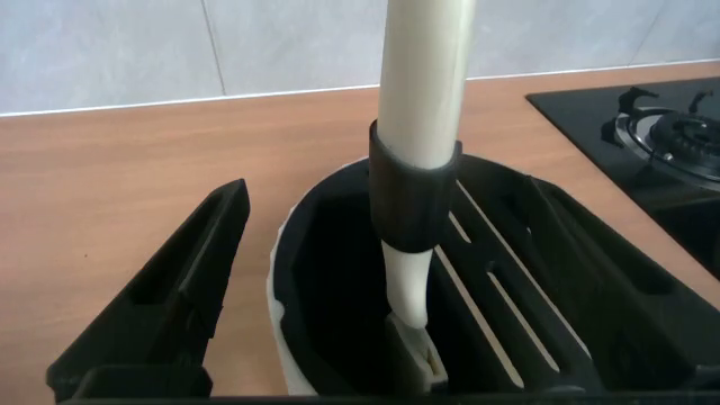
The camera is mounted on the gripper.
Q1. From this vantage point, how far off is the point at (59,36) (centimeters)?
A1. Close to 51.9 centimeters.

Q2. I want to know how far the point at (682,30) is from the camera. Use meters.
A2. Its depth is about 0.794 meters.

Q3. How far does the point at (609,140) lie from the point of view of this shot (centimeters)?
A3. About 58.4 centimeters.

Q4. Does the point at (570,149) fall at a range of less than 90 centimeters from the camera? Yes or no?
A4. Yes.

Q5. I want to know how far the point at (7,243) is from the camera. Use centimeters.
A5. Roughly 36.8 centimeters from the viewpoint.

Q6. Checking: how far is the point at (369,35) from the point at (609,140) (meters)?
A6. Roughly 0.428 meters.

